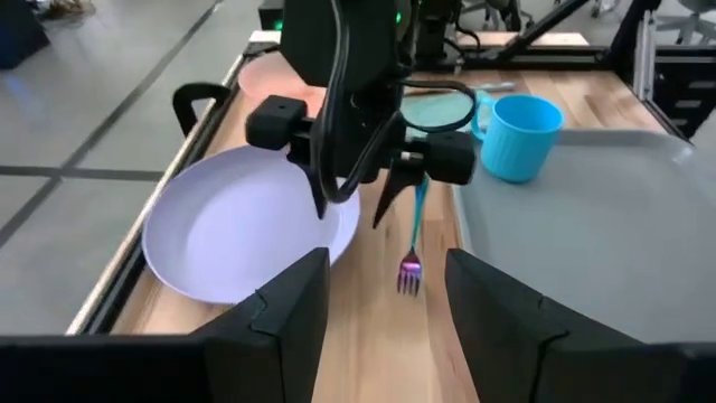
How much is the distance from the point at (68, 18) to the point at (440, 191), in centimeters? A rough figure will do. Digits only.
439
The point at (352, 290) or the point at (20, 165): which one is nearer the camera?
point at (352, 290)
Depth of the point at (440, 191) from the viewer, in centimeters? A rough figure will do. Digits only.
49
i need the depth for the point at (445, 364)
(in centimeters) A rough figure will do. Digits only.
33
